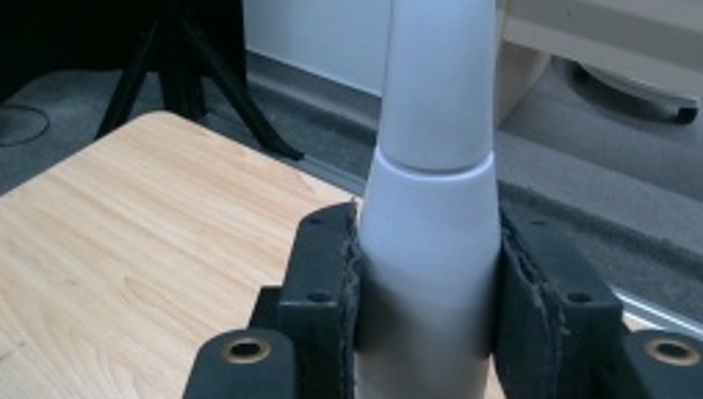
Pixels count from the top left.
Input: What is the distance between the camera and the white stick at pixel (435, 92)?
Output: 0.078 m
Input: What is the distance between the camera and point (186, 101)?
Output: 1.585 m
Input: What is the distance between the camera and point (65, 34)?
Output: 1.548 m
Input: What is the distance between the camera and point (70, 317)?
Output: 0.430 m
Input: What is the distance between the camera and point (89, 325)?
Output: 0.424 m
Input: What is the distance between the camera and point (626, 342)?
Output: 0.070 m
